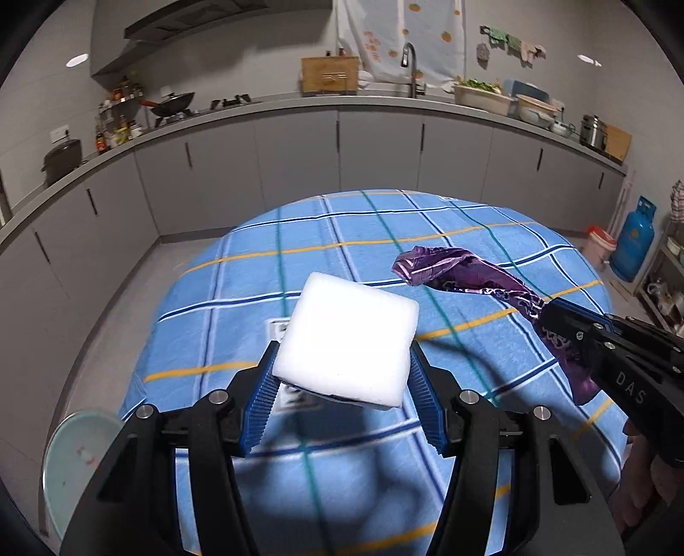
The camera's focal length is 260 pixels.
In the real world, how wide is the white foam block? Probably around 5.4 centimeters.
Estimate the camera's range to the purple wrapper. Looks like 17.0 centimeters.
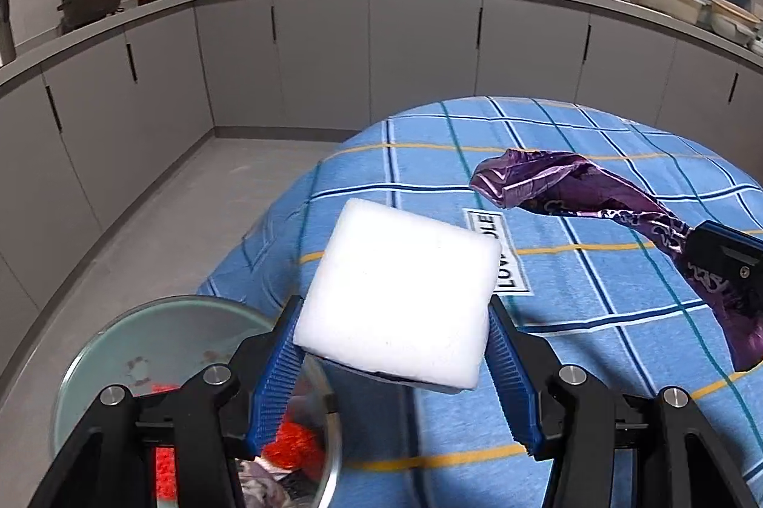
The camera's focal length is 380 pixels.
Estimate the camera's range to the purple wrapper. Looks like 16.2 centimeters.
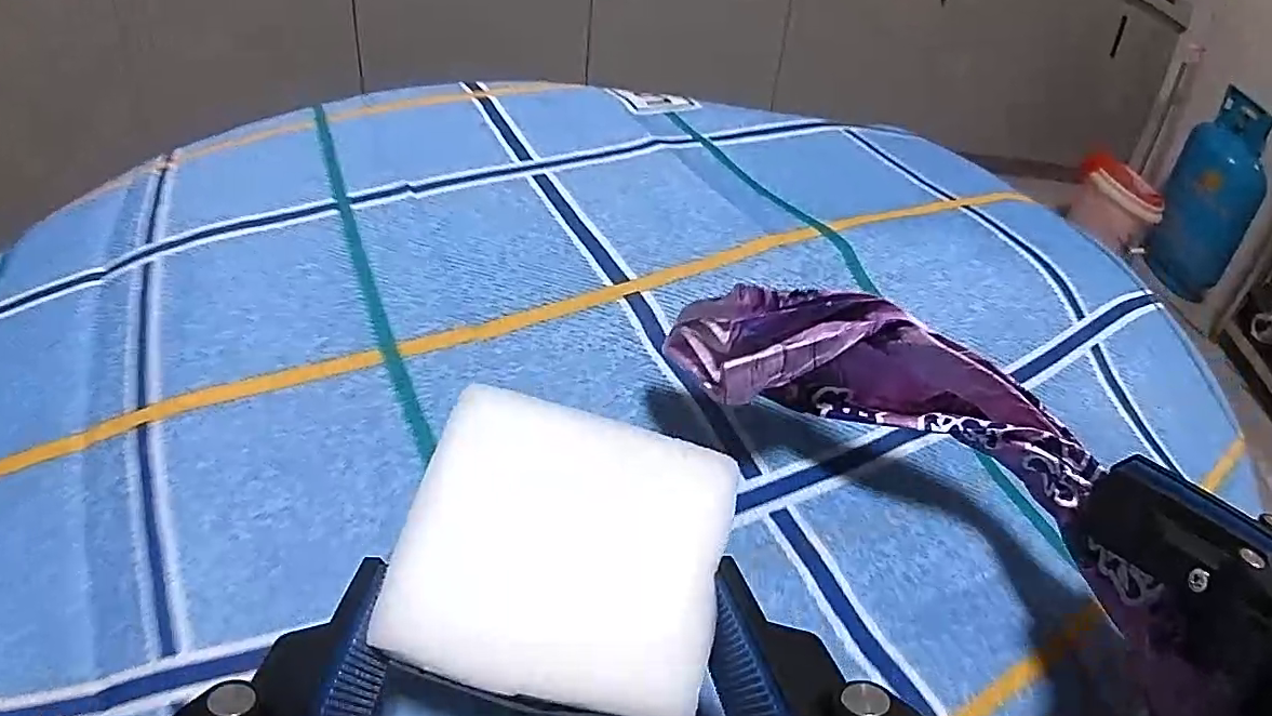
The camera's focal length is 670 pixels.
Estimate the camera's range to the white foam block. Looks like 10.7 centimeters.
